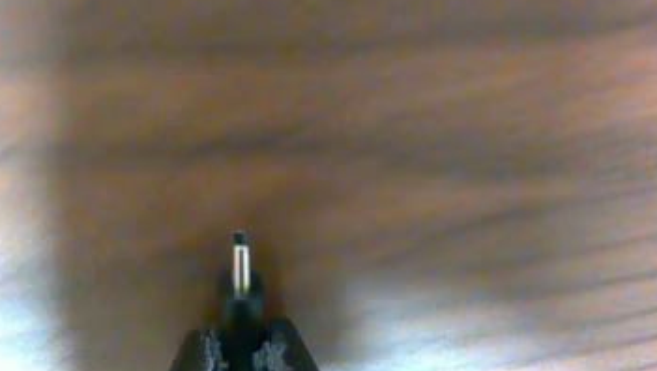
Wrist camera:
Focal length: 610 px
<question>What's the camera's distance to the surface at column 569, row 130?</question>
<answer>Maybe 9.9 centimetres.</answer>
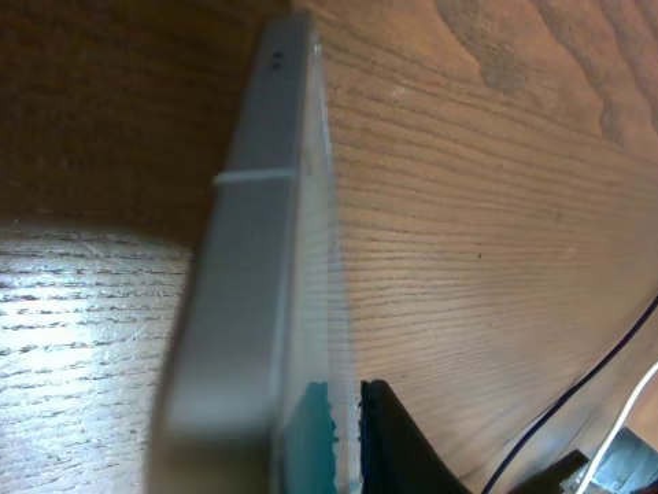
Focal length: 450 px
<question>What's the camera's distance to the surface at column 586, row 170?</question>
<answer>Maybe 18.7 centimetres.</answer>
